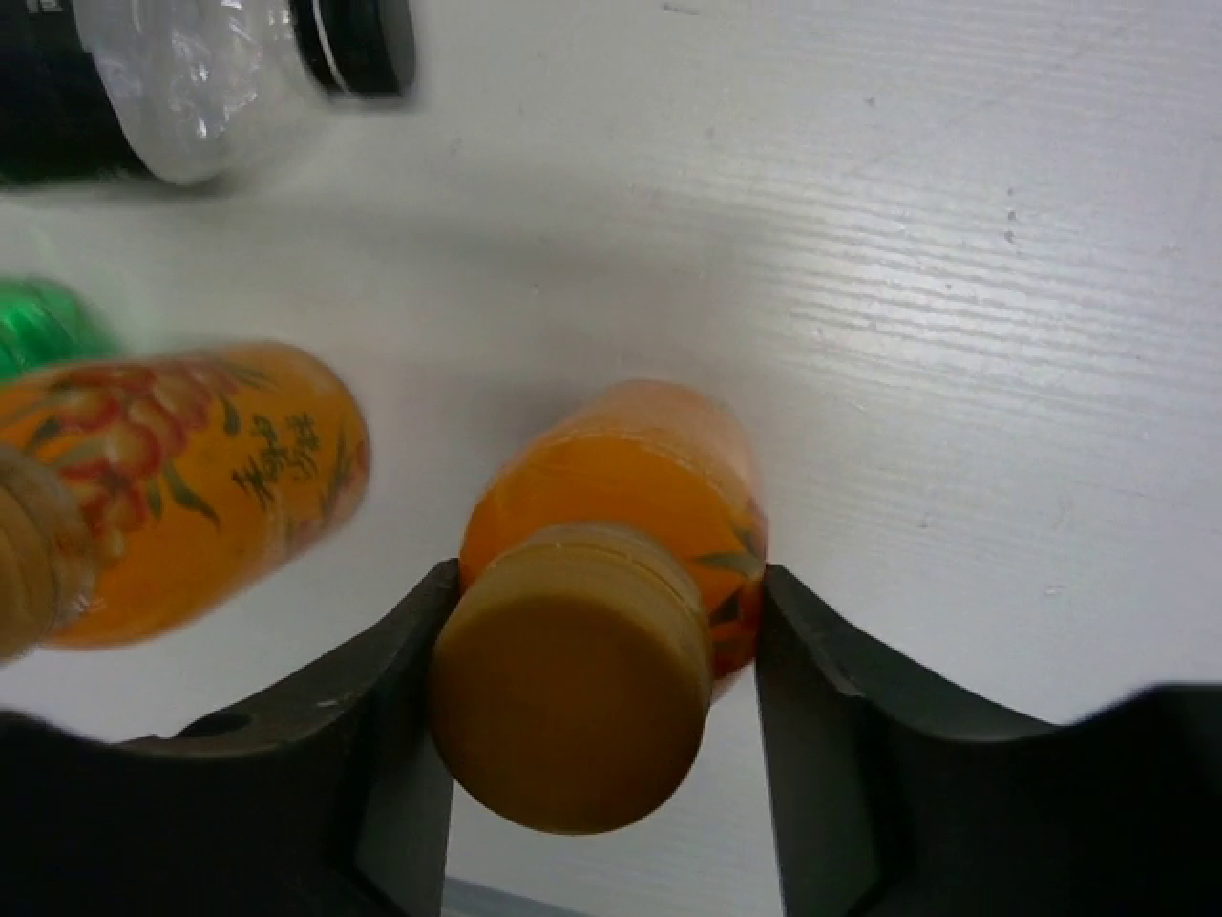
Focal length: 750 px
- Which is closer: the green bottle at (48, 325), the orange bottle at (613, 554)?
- The orange bottle, I think.
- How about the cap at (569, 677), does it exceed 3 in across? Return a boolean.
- false
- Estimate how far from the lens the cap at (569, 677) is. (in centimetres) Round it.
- Approximately 10 cm.
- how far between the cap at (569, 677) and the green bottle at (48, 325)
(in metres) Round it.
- My estimate is 0.19 m.
